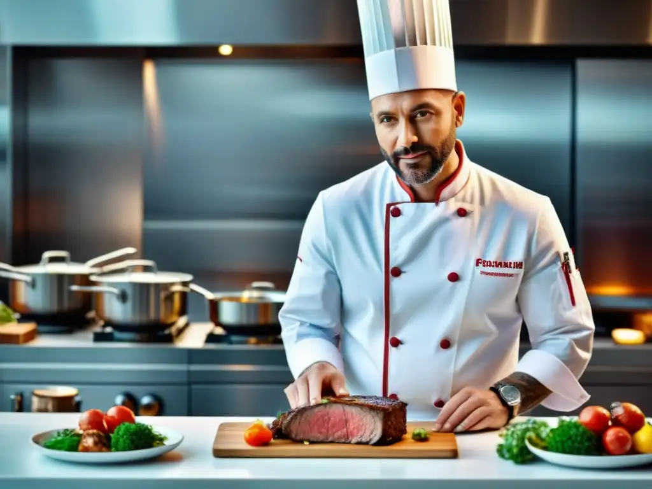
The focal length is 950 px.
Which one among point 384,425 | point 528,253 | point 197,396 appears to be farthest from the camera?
point 197,396

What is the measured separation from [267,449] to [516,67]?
2.83 metres

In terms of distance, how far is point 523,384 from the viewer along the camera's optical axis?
7.90ft

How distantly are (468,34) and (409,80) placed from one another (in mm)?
1728

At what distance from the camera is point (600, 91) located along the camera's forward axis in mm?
4227

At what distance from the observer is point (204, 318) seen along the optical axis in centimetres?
461

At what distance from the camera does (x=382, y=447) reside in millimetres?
2059

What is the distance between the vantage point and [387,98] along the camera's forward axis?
8.19 ft

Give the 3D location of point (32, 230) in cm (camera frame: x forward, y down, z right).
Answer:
(465, -7, -143)

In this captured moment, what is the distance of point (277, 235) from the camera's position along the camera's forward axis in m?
4.59

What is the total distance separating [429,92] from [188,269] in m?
2.35

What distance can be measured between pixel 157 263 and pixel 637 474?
10.0ft

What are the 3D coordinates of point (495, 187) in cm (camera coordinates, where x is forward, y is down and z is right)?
(272, -16, 49)

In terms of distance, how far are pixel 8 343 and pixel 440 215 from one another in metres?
2.14

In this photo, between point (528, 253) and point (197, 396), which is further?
point (197, 396)

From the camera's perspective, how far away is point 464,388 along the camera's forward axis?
2.28 meters

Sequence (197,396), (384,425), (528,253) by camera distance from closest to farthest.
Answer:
(384,425) → (528,253) → (197,396)

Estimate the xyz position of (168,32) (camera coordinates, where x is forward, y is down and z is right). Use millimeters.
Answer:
(4195, -933, -694)

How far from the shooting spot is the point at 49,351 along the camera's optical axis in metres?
3.93

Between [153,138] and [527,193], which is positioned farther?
[153,138]

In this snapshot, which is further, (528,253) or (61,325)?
(61,325)

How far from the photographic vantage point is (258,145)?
4590 millimetres

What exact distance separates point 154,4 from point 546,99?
1.82 meters
